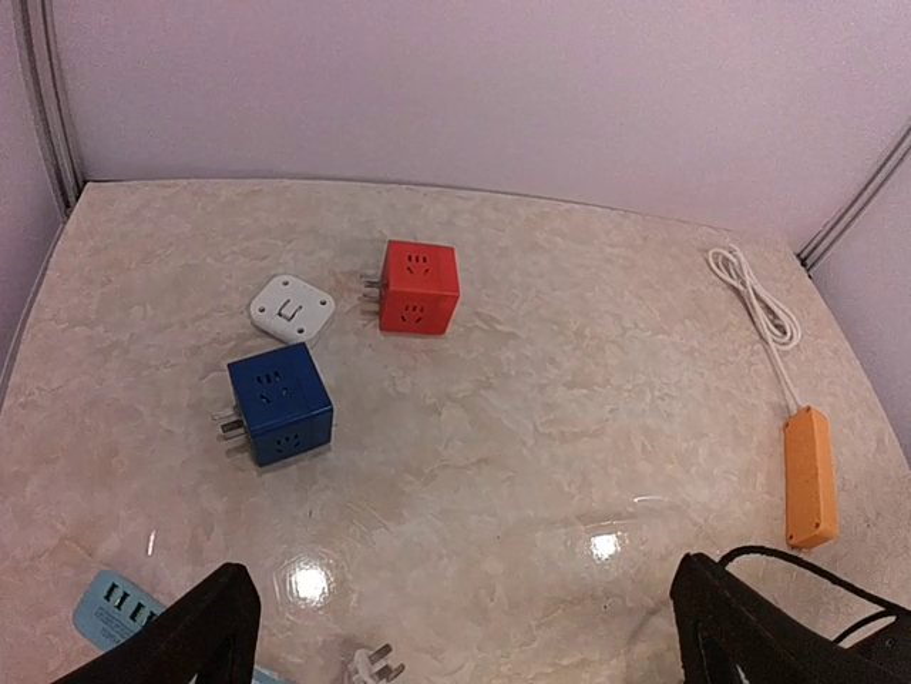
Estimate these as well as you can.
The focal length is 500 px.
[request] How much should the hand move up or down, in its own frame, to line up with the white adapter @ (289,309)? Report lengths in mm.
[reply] Move the gripper 67mm down.
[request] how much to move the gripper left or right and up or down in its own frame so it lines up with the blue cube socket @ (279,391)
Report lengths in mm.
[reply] Move 117mm left and 80mm down.
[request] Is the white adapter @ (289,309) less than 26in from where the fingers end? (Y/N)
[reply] Y.
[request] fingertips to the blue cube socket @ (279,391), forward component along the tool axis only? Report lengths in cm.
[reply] About 20.8cm, forward only.
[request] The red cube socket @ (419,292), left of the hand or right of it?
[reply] Left, judging by the image.
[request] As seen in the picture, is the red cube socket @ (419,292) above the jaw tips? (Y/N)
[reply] Y.
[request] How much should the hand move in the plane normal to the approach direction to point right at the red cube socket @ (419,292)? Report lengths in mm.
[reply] It's 30mm left and 53mm down.
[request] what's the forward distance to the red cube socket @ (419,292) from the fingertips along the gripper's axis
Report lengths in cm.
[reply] 31.6cm more.
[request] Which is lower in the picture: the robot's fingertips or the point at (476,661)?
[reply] In the picture, the point at (476,661) appears lower than the robot's fingertips.
